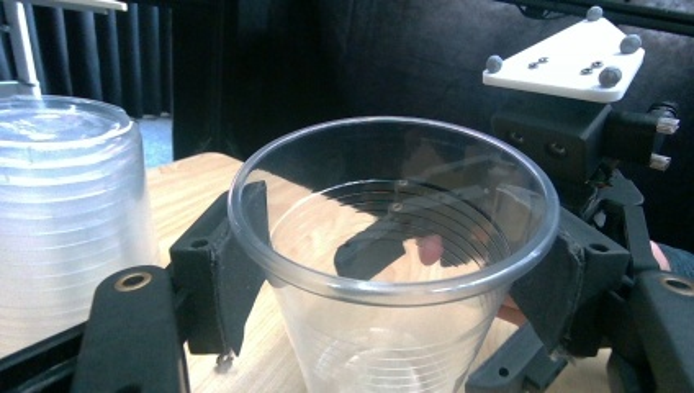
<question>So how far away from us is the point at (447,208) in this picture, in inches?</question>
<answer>About 5.2 inches</answer>
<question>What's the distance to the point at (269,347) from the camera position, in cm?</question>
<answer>About 27.0 centimeters</answer>
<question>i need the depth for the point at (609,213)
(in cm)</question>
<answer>About 15.4 centimeters</answer>
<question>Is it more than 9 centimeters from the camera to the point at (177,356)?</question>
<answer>No</answer>
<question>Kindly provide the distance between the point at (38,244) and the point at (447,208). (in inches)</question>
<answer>About 5.2 inches</answer>
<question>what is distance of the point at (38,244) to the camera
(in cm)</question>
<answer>About 10.4 centimeters</answer>
